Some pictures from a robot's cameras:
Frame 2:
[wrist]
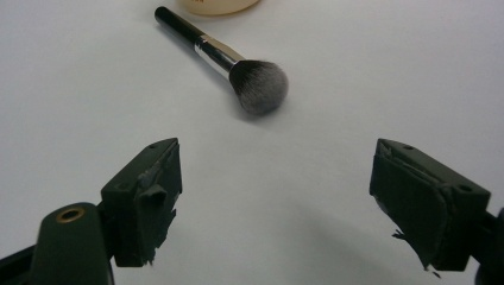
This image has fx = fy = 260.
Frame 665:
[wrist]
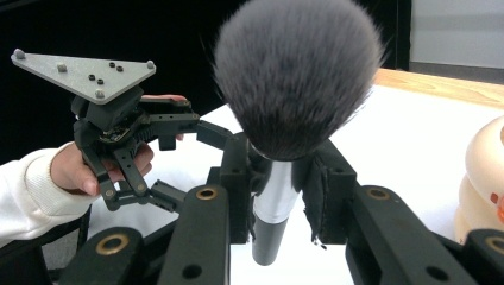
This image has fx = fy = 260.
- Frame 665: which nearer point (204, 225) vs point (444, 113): point (204, 225)
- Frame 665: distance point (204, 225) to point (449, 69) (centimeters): 189.0
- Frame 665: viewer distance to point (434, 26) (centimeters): 143.3
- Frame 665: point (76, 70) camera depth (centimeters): 18.3
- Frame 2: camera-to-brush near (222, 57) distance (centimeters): 18.5
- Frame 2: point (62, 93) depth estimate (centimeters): 20.5
